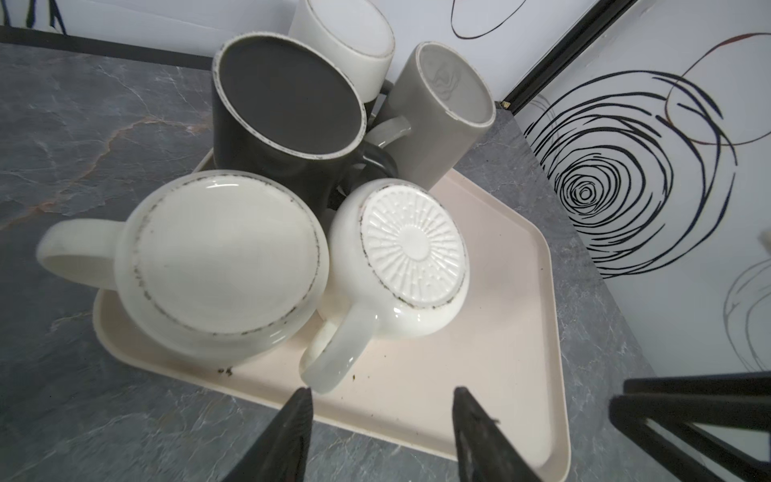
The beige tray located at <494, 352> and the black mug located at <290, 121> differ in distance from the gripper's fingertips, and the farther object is the beige tray.
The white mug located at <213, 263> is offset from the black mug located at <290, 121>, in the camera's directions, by 22 millimetres to the left, 65 millimetres down and 27 millimetres back.
